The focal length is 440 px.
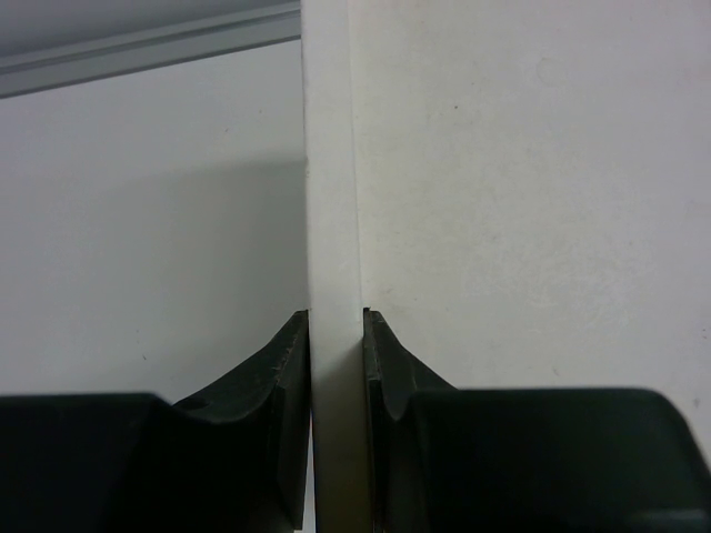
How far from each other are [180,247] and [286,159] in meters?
0.126

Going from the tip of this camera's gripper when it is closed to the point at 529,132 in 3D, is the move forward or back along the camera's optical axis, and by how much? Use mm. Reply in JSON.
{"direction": "forward", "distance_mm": 21}

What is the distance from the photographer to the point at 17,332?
1.225ft

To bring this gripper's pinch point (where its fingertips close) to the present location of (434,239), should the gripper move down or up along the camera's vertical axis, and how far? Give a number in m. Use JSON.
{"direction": "up", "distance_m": 0.029}

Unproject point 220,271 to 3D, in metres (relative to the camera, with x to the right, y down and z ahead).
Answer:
(-0.125, 0.005, 0.391)

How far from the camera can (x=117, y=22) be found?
1.441 feet

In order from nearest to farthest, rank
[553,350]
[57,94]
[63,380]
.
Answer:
[553,350], [63,380], [57,94]

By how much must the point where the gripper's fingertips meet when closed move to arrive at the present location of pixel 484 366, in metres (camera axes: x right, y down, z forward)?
(0.052, 0.018, 0.008)

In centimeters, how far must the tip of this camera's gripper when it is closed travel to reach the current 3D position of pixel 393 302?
2.2

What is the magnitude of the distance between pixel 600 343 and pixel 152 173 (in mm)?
388

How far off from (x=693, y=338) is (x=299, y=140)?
345mm

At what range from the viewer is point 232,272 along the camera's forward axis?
391 mm

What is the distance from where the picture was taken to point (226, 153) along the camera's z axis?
40.9 cm

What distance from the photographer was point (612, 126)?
0.173m

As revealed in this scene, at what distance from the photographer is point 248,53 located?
16.85 inches

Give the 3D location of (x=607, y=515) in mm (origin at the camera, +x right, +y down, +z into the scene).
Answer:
(16, 16, 28)

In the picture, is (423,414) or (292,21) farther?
(292,21)

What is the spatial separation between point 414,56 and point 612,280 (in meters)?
0.117

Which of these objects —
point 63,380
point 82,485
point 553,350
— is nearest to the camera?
point 82,485

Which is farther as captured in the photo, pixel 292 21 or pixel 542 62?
pixel 292 21

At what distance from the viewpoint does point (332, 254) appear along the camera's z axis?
0.126 meters

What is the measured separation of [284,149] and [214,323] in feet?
0.571

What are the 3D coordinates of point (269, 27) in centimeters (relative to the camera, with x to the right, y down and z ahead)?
(-9.2, -24.5, 44.2)

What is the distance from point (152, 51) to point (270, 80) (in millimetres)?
126

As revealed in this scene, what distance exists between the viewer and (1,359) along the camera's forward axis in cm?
36.9

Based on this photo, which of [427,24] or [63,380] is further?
[63,380]

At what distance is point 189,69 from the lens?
42.2cm
